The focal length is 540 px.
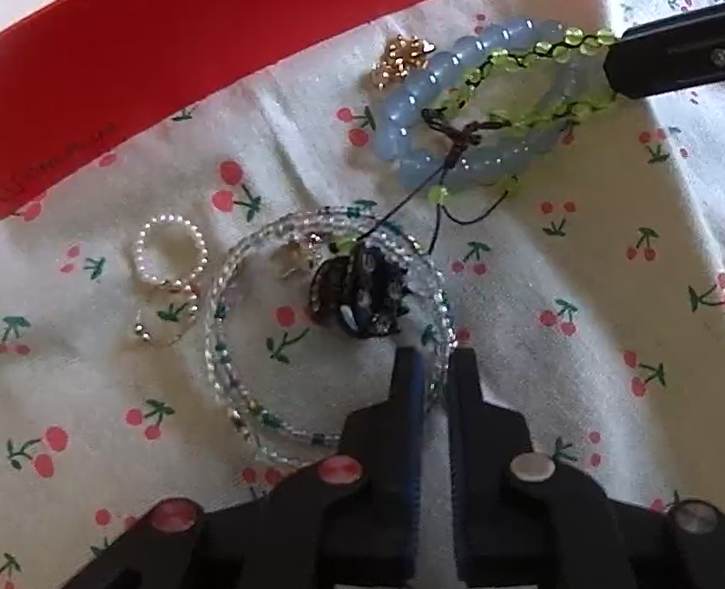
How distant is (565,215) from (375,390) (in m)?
0.078

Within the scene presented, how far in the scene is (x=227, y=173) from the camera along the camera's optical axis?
0.467 ft

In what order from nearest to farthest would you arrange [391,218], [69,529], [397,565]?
[397,565], [69,529], [391,218]

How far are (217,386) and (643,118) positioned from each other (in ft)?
0.475

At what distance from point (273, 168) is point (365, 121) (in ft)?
0.106

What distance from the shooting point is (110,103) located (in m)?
0.125

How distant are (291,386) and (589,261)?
9.1cm

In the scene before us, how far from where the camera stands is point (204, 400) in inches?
5.03

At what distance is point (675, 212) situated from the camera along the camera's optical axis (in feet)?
0.447

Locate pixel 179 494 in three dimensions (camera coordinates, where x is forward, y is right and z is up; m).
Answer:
(0.119, -0.045, -0.049)

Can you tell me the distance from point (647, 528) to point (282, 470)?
8.4 centimetres

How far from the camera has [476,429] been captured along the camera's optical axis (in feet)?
0.303

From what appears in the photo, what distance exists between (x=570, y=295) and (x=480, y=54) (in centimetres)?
8.6

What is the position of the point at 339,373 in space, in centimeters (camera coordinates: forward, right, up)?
(13.2, -0.6, -2.0)

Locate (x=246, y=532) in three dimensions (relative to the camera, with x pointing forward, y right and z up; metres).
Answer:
(0.074, -0.018, -0.036)

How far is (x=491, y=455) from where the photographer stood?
86 millimetres

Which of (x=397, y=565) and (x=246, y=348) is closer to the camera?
(x=397, y=565)

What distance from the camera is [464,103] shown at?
0.522 feet

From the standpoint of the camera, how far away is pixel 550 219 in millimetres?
151

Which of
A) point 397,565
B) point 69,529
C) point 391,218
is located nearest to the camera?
point 397,565

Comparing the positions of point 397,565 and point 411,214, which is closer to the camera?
point 397,565

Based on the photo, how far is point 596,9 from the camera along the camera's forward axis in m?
0.157
